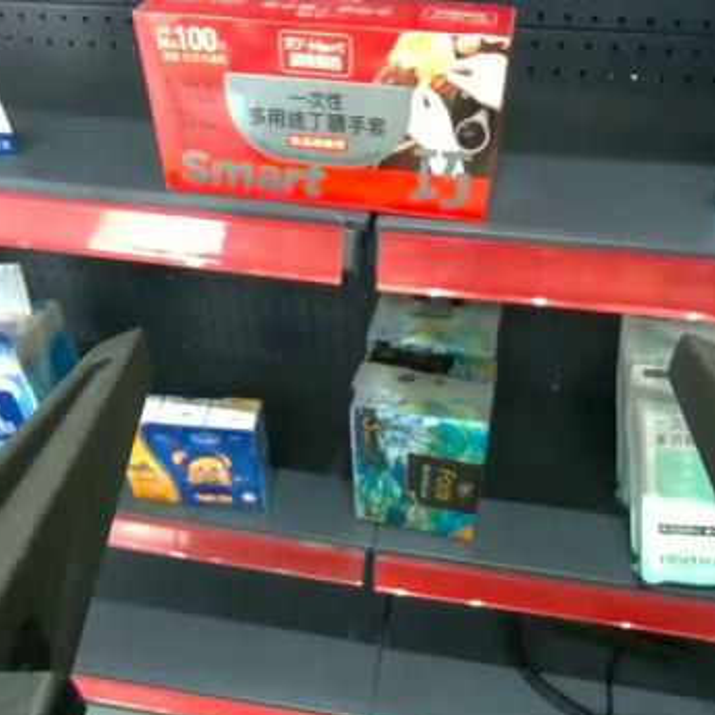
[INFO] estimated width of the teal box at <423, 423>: 13 centimetres.
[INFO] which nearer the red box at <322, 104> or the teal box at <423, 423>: The red box.
